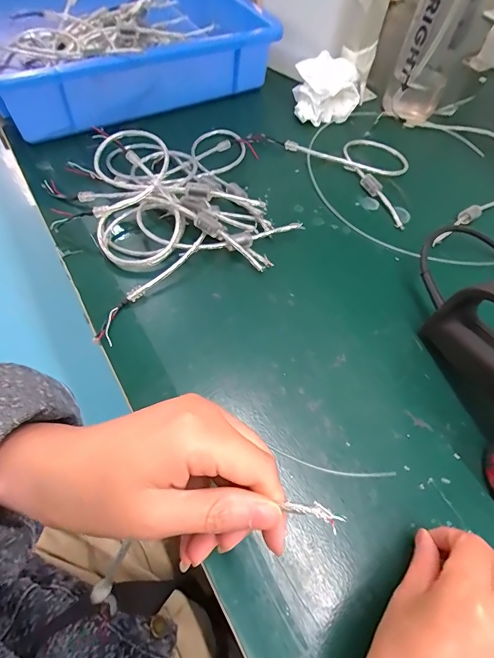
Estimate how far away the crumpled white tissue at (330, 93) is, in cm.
51.1
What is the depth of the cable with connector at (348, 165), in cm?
48.3
